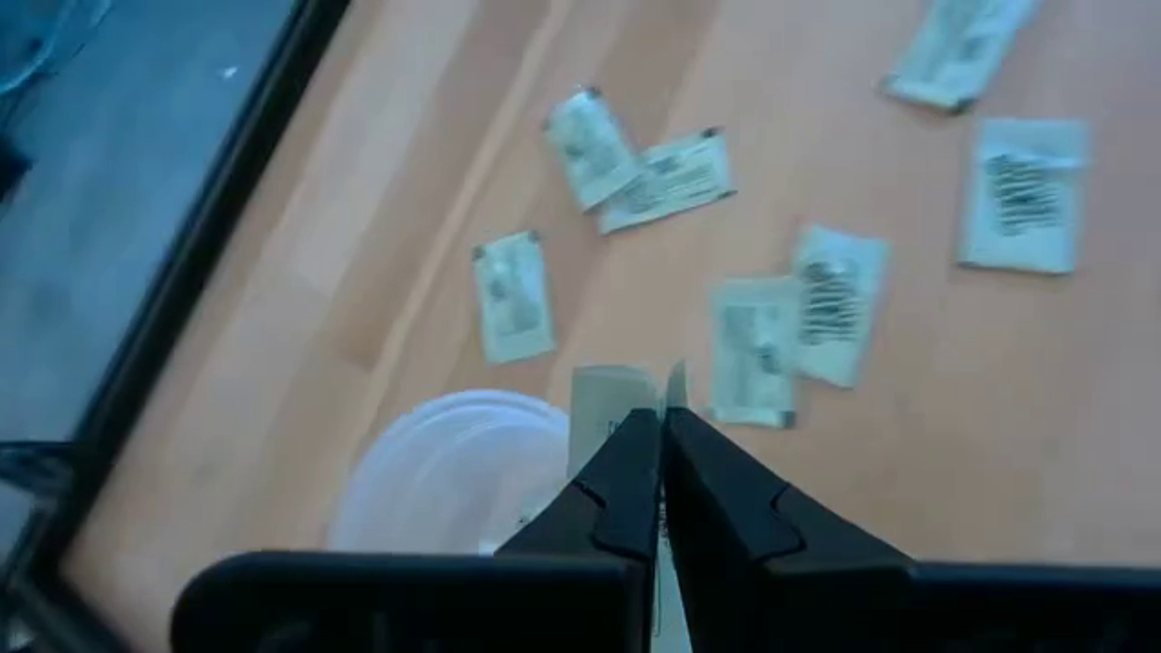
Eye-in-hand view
Would the pale Stevia packet at x=1029, y=156 survive a crop that discards the right half of the image? no
To reach the pale Stevia packet at x=1029, y=156 starting at the pale green-and-white packet at x=505, y=260, which would be the wrong way to move in the image, right or left? left
With pixel rows counted downward from the top edge, which has the larger row number, the pale Stevia packet at x=1029, y=156 or the pale green-and-white packet at x=505, y=260? the pale green-and-white packet
